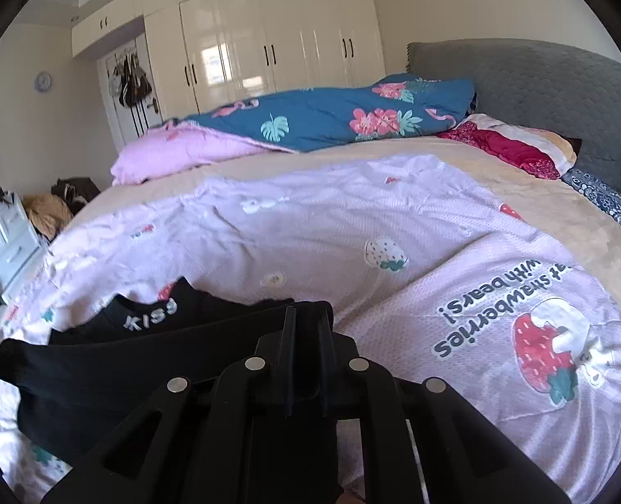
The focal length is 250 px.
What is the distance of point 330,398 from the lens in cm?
6.4

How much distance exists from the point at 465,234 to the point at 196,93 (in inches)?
103.58

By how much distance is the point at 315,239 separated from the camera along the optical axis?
1.213 feet

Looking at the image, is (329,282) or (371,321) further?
(329,282)

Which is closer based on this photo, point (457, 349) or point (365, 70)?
point (457, 349)

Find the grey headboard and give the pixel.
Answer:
[554,91]

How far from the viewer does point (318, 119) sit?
819 mm

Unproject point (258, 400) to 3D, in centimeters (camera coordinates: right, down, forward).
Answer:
(-1.5, 4.3, 6.3)

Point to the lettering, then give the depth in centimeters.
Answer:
[151,315], 26.9 centimeters

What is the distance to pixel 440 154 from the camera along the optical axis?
700mm

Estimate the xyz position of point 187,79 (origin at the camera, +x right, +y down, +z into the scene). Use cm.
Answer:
(-121.6, -172.3, 182.4)

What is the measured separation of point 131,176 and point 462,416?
4.427 feet

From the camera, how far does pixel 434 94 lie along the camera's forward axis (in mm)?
856

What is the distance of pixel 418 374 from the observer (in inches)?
7.29

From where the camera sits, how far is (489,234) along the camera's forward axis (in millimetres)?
298

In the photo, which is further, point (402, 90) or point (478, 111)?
point (478, 111)

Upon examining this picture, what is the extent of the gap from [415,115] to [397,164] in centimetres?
44.7

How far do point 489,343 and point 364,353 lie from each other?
130 millimetres

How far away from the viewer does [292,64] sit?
1.974 metres

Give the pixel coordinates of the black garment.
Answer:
(104, 377)
